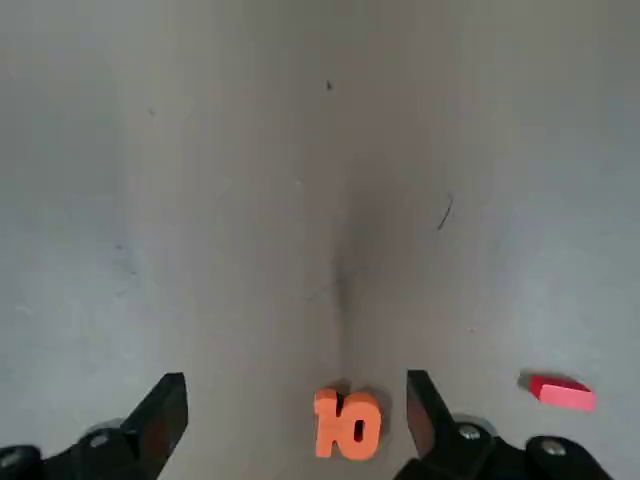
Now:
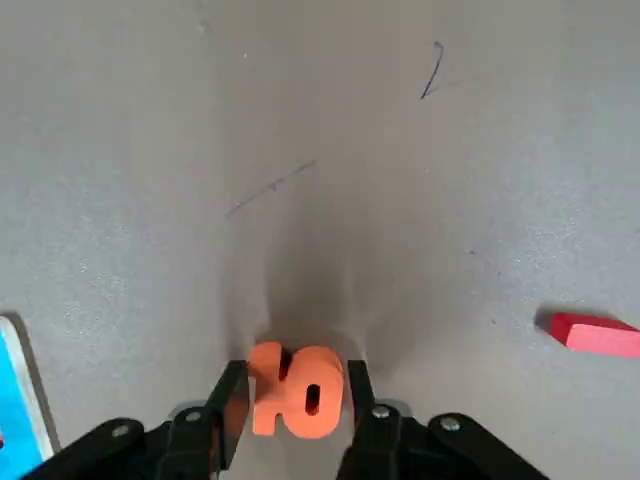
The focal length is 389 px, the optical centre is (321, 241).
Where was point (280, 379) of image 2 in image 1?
[336, 416]
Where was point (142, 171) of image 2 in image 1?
[250, 270]
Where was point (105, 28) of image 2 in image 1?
[235, 182]
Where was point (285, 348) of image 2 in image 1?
[339, 394]
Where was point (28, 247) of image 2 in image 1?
[168, 318]
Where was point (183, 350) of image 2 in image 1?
[266, 394]
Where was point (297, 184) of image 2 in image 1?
[353, 282]
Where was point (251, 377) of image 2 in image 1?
[316, 415]
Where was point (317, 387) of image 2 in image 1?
[362, 422]
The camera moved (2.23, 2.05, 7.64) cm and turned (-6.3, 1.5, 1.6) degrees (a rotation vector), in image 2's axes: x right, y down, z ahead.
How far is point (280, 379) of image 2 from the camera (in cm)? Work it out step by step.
Same point in image 1: (336, 416)
Lens distortion: small
Corrected for the turn = (336, 416) rotated by (6.3, -1.5, -1.6) degrees = (329, 366)
Shift in x = 329 - 280 = 49 px
Pixels from centre = 329 - 321 = 8 px
Depth = (focal length * move right - pixels from centre * move ahead) / shift = (389 * 2.23 - 8 * 7.64) / 49 = (867.47 - 61.12) / 49 = 806.35 / 49 = 16.5 cm
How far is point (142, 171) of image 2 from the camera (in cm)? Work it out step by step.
Same point in image 1: (250, 270)
Lens distortion: small
Corrected for the turn = (250, 270) rotated by (6.3, -1.5, -1.6) degrees = (240, 229)
Shift in x = 240 - 142 = 98 px
Pixels from centre = 240 - 321 = -81 px
Depth = (focal length * move right - pixels from centre * move ahead) / shift = (389 * 2.23 - (-81) * 7.64) / 98 = (867.47 - (-618.84)) / 98 = 1486.31 / 98 = 15.2 cm
